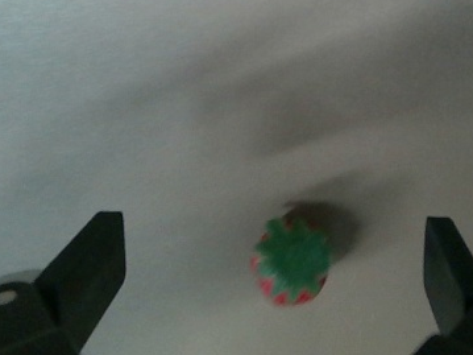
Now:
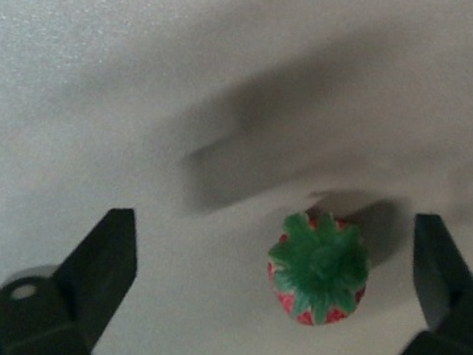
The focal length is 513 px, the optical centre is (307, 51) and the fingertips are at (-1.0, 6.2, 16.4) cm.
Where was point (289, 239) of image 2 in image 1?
[269, 237]
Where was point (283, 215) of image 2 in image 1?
[263, 219]
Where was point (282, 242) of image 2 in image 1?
[264, 239]
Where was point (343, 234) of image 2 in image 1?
[312, 234]
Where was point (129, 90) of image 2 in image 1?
[136, 107]
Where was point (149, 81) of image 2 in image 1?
[154, 102]
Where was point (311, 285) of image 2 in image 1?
[286, 274]
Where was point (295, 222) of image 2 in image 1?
[275, 224]
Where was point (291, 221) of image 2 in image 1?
[271, 223]
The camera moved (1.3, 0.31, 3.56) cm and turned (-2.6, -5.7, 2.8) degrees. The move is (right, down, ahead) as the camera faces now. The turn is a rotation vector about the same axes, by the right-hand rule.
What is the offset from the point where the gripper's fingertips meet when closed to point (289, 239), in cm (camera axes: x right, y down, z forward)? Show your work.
Same point in image 1: (269, 237)
Lens distortion: small
Corrected for the turn = (269, 237) rotated by (2.6, 5.7, -2.8) degrees = (329, 211)
Disparity in x = 329 − 289 = 40 px
Pixels from centre = 329 − 307 = 22 px
Depth = (focal length × move right − pixels from centre × move ahead) ÷ disparity = (513 × 1.3 − 22 × 3.56) ÷ 40 = (666.9 − 78.32) ÷ 40 = 588.58 ÷ 40 = 14.7 cm
Right of the camera = (x − centre x) × depth ÷ focal length = (289 − 307) × 14.7 ÷ 513 = -0.5 cm
Down from the camera = (y − centre y) × depth ÷ focal length = (239 − 51) × 14.7 ÷ 513 = 5.4 cm
Offset = (right, down, depth) − fingertips = (-0.5, 5.4, 14.7) − (-1.0, 6.2, 16.4) = (0.5, -0.8, -1.7) cm
Is that point where the fingertips would close? yes
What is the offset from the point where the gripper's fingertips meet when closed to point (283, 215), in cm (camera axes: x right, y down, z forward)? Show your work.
Same point in image 1: (263, 219)
Lens distortion: small
Corrected for the turn = (263, 219) rotated by (2.6, 5.7, -2.8) degrees = (322, 194)
Disparity in x = 322 − 283 = 39 px
Pixels from centre = 322 − 307 = 15 px
Depth = (focal length × move right − pixels from centre × move ahead) ÷ disparity = (513 × 1.3 − 15 × 3.56) ÷ 39 = (666.9 − 53.4) ÷ 39 = 613.5 ÷ 39 = 15.7 cm
Right of the camera = (x − centre x) × depth ÷ focal length = (283 − 307) × 15.7 ÷ 513 = -0.7 cm
Down from the camera = (y − centre y) × depth ÷ focal length = (215 − 51) × 15.7 ÷ 513 = 5.0 cm
Offset = (right, down, depth) − fingertips = (-0.7, 5.0, 15.7) − (-1.0, 6.2, 16.4) = (0.3, -1.2, -0.7) cm
Is that point where the fingertips would close? maybe
